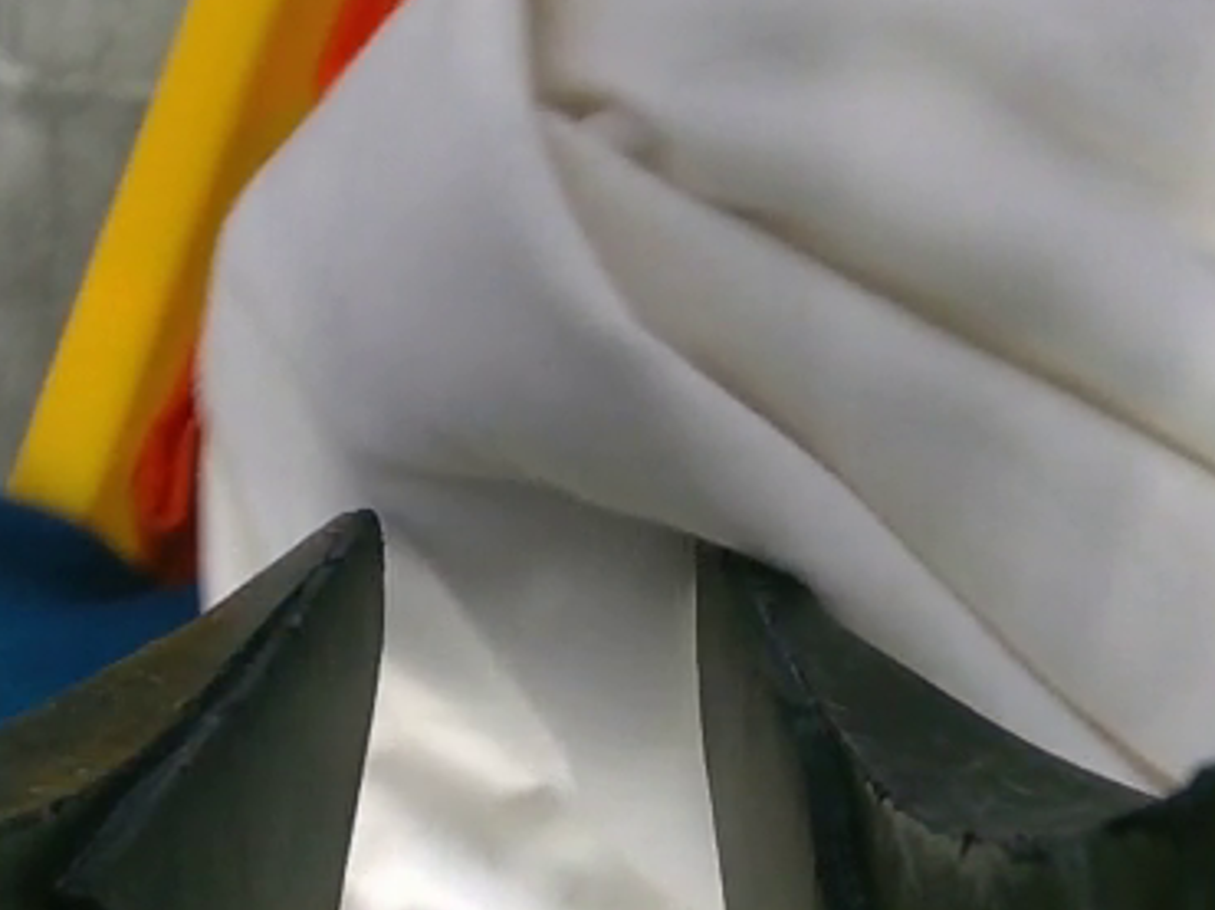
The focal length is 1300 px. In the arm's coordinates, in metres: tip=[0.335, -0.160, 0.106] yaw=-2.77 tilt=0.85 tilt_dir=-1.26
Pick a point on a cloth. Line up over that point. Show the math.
Cloth: at (822, 202)
Where the gripper would land: (535, 554)
Gap right in the image ≈ 0.030 m
Gap up in the image ≈ 0.040 m
Image right, in the arm's axes = (cos(yaw), sin(yaw)) = (cos(-2.77), sin(-2.77)) = (-0.932, -0.363)
Image up, in the arm's axes = (-sin(yaw), cos(yaw)) = (0.363, -0.932)
Move = gap right × image right + gap up × image up = 0.030 × (-0.932, -0.363) + 0.040 × (0.363, -0.932) = (-0.013, -0.048) m
Goal = tip + move = (0.335, -0.160) + (-0.013, -0.048) = (0.322, -0.208) m
Length of the move = √((-0.013)² + (-0.048)²) = 0.050 m
Lined up before moving (within 0.02 m)? 0.050 ≥ 0.02, so no
